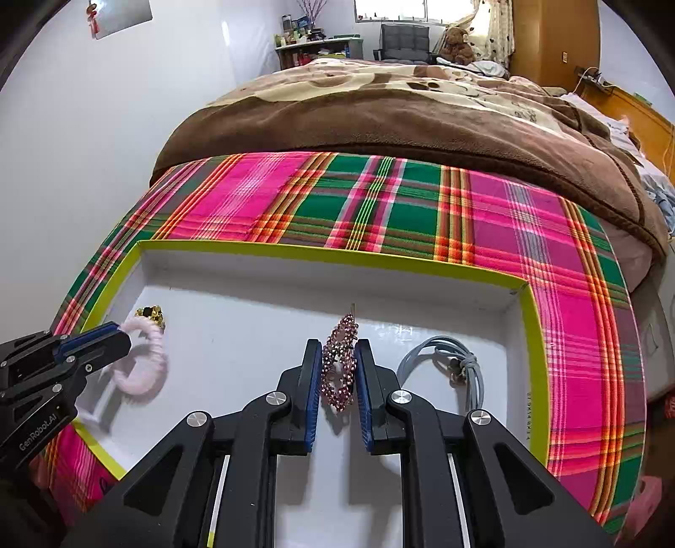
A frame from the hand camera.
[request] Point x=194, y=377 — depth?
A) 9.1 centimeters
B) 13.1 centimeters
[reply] B)
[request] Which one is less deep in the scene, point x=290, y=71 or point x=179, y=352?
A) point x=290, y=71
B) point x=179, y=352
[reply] B)
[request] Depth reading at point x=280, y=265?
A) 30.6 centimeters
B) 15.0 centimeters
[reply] B)
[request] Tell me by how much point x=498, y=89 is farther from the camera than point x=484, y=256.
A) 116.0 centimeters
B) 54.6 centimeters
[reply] B)
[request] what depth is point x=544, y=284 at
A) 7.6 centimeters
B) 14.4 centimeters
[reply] B)
